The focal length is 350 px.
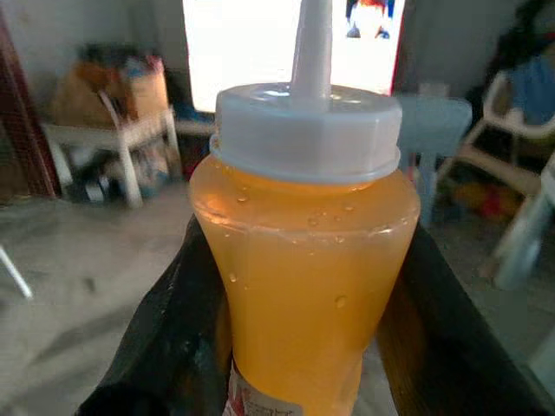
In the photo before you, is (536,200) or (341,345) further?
(536,200)

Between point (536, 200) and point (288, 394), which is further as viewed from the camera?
point (536, 200)

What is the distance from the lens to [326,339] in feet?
0.224

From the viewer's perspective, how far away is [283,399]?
7.9 cm

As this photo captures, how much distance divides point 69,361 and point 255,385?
1.105 meters

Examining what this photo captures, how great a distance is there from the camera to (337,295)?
62mm

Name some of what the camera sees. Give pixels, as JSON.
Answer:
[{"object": "orange bottle", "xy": [303, 286]}, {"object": "white cap", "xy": [308, 130]}]

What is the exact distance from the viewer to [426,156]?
1168mm

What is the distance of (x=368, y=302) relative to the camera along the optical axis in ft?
0.214

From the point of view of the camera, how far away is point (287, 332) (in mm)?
68

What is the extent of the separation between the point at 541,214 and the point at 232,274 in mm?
1246

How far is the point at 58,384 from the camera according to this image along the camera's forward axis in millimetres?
904

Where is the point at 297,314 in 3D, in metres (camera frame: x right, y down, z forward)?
(0.003, 0.020, 0.064)

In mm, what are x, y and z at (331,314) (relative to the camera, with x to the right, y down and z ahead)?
(10, 20, 64)

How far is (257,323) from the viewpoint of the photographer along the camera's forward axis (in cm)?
6.8

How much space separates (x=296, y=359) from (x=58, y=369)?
1.120m

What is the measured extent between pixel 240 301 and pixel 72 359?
3.692 feet
